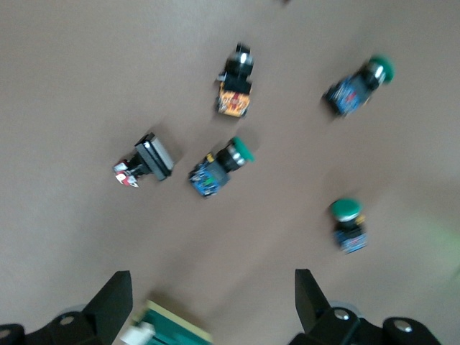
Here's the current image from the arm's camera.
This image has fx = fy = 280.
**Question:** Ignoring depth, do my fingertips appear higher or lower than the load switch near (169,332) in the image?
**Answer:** Higher

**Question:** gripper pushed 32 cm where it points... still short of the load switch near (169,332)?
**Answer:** No

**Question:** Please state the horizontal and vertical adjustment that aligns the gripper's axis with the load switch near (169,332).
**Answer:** 7.3 cm to the left / 18.3 cm down

